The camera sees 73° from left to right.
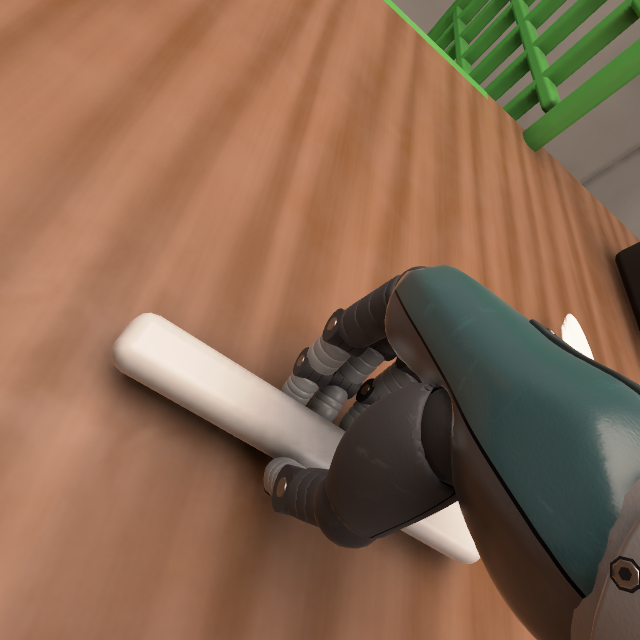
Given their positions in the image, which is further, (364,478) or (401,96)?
(401,96)

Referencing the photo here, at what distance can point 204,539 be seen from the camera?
167 mm

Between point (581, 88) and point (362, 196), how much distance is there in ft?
1.552

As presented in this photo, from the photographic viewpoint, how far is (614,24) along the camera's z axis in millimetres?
605

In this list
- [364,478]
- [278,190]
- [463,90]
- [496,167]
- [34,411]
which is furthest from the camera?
[463,90]

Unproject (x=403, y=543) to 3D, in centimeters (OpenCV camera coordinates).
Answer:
(4.3, 11.4, 21.9)

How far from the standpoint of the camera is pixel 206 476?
177 millimetres

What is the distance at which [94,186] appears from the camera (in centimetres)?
20.3

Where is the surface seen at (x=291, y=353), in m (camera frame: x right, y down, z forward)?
(-0.015, 0.018, 0.229)

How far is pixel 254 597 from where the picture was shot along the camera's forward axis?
0.552 feet

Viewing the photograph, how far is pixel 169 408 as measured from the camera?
18.0 cm

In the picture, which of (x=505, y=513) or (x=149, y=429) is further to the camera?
(x=149, y=429)

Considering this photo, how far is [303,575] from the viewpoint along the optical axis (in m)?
0.183

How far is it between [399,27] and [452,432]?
1.965ft

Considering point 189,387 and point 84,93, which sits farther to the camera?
point 84,93

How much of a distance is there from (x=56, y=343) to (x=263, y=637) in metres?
0.138

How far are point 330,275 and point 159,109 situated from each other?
13.8cm

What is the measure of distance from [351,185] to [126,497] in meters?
0.257

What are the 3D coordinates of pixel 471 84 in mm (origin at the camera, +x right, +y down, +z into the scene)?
(215, -335, 612)

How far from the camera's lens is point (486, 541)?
0.255 ft

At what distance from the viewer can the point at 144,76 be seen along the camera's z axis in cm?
25.1

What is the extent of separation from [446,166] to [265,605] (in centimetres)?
41.5

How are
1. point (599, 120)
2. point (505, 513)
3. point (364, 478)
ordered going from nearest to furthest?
point (505, 513)
point (364, 478)
point (599, 120)
